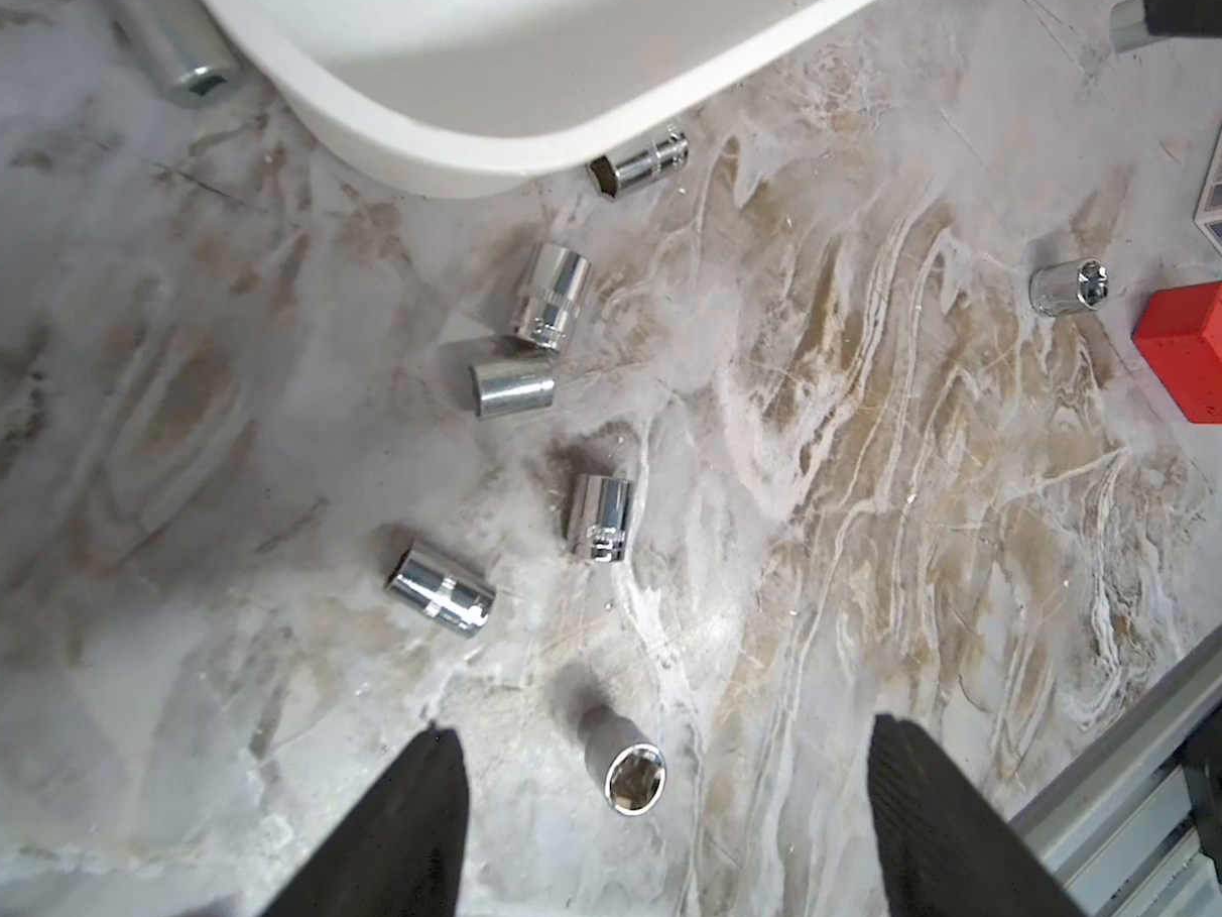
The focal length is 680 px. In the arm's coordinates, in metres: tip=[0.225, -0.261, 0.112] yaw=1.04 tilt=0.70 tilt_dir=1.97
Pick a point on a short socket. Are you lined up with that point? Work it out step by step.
Short socket: pixel (557, 267)
Going straight down, the gripper lands at: (508, 601)
Error right in the image ≈ 0.008 m
Error up in the image ≈ 0.083 m
Image right, in the arm's axes = (cos(yaw), sin(yaw)) = (cos(1.04), sin(1.04)) = (0.506, 0.862)
Image up, in the arm's axes = (-sin(yaw), cos(yaw)) = (-0.862, 0.506)
Move = error right × image right + error up × image up = 0.008 × (0.506, 0.862) + 0.083 × (-0.862, 0.506) = (-0.067, 0.049) m
New position = tip + move = (0.225, -0.261) + (-0.067, 0.049) = (0.158, -0.212) m
Length of the move = √((-0.067)² + 0.049²) = 0.083 m
Lined up (within 0.02 m)? 0.083 ≥ 0.02, so no
